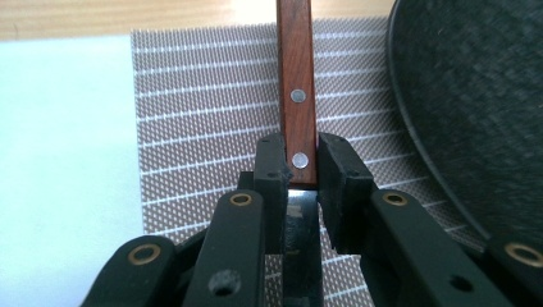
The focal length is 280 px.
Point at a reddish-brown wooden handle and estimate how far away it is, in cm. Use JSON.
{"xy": [295, 28], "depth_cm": 11.3}
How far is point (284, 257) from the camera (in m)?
0.085
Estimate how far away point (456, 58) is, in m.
0.148
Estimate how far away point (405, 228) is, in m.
0.061
